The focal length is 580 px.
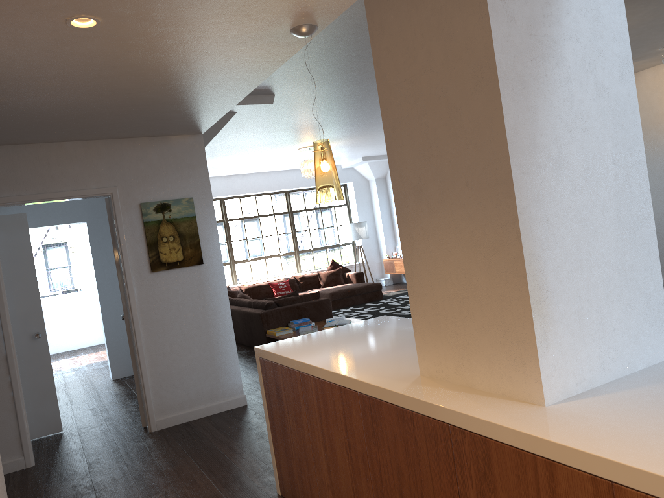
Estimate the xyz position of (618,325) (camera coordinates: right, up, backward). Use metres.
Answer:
(0.89, -0.24, -1.79)

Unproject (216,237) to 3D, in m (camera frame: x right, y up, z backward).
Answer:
(-1.05, 0.11, -5.22)

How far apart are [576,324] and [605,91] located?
740 mm

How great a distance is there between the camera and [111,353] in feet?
24.2

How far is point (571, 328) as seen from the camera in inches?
66.8

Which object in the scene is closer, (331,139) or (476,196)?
(476,196)

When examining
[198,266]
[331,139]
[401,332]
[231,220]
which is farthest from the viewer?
[231,220]

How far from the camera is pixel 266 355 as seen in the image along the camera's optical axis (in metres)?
3.14

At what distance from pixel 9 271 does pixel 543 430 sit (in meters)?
5.04

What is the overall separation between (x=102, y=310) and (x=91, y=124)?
3705 millimetres

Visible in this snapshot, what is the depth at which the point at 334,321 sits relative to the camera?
24.2 ft

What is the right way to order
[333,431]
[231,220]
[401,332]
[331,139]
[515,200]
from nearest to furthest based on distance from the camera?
[515,200] < [333,431] < [401,332] < [331,139] < [231,220]

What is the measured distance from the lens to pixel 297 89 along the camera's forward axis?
19.9 ft

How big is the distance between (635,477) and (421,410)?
758 mm

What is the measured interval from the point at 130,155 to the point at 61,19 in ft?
8.40

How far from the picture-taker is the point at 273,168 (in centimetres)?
1240

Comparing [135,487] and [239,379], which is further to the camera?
[239,379]

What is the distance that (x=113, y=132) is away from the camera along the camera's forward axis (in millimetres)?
4613

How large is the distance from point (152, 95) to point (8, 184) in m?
1.62

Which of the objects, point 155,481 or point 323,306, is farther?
point 323,306

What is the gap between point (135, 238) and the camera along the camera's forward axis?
4.90 meters

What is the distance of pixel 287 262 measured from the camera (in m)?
13.3

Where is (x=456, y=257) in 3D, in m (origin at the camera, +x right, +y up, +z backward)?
(0.41, -0.03, -1.88)
